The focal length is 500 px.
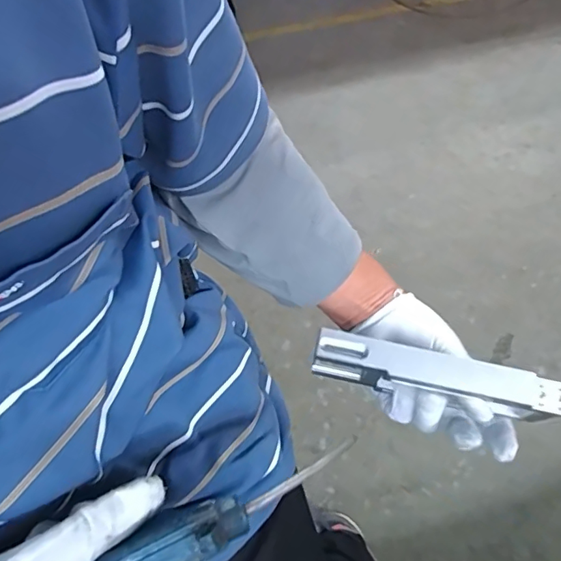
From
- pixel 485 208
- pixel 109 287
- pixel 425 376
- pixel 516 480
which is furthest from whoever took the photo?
pixel 485 208

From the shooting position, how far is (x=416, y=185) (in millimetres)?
1213

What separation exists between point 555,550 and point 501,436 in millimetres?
598

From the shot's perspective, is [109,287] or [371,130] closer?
[109,287]

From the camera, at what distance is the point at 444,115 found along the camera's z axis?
1321mm

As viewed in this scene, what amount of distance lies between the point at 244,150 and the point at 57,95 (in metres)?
0.165

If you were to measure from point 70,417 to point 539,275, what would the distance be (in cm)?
102.5

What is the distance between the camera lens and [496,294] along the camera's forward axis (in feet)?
3.432

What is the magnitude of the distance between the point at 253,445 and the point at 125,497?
0.428 feet

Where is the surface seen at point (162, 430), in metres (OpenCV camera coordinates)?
(-0.081, 0.103, 0.345)

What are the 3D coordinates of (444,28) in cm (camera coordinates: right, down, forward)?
(49.8, -76.1, 148.6)

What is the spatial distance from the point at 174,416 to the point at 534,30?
62.88 inches

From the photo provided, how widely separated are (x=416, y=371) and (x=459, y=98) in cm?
120.7

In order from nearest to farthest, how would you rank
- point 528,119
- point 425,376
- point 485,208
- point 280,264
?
point 425,376 → point 280,264 → point 485,208 → point 528,119

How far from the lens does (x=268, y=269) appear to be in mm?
393

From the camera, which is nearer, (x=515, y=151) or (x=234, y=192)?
(x=234, y=192)

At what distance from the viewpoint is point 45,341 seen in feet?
0.894

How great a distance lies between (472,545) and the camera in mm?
814

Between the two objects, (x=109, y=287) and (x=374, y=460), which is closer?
(x=109, y=287)

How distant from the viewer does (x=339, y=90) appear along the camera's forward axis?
1.366 m

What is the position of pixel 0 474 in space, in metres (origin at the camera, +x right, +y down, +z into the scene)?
(-0.143, 0.099, 0.261)

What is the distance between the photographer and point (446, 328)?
41.2 cm

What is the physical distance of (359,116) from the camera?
131.9cm
